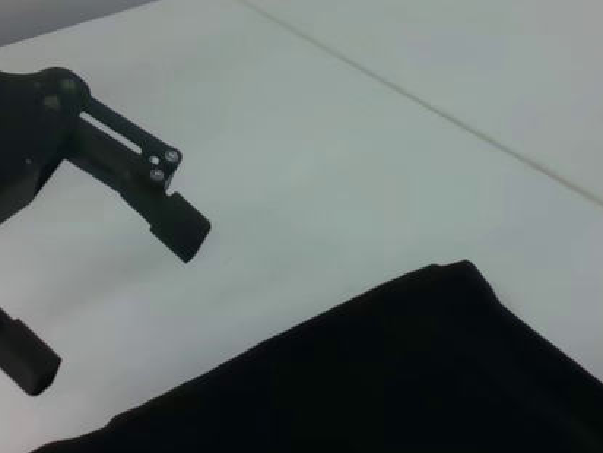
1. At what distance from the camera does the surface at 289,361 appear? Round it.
15 inches.
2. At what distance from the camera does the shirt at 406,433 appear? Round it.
14 inches.
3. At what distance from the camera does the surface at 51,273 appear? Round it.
18 inches.
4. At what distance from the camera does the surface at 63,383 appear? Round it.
16 inches.
